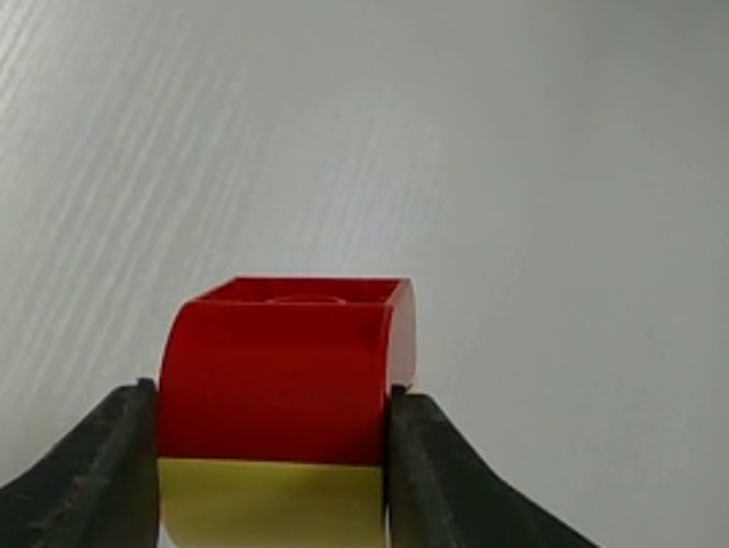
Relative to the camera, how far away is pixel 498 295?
0.35 m

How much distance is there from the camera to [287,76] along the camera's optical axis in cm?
32.5

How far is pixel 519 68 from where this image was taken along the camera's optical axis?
1.237ft

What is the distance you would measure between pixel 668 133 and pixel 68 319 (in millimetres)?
246

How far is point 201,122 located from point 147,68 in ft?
0.07

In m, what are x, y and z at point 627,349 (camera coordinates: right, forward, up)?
(0.094, 0.382, -0.027)

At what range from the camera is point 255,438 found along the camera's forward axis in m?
0.14

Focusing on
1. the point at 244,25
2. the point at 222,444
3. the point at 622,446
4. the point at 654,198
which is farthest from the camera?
the point at 654,198

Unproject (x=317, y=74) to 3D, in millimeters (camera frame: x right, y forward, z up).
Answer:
(-15, 331, 62)

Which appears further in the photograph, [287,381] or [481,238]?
[481,238]

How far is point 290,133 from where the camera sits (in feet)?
1.06

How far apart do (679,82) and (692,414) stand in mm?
130

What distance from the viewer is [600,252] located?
1.258 ft

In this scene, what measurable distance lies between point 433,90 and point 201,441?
0.762 ft

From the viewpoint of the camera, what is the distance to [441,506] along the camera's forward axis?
3.93 inches

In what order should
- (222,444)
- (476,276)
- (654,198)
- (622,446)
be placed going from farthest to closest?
(654,198) → (622,446) → (476,276) → (222,444)

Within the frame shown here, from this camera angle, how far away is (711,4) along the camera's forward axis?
43.9 centimetres

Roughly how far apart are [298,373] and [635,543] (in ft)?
0.86

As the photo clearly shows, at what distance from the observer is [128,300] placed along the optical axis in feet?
0.94

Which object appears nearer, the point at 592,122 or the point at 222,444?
the point at 222,444

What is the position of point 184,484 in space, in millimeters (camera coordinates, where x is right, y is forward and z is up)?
(-25, 144, -29)

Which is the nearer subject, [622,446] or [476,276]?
[476,276]
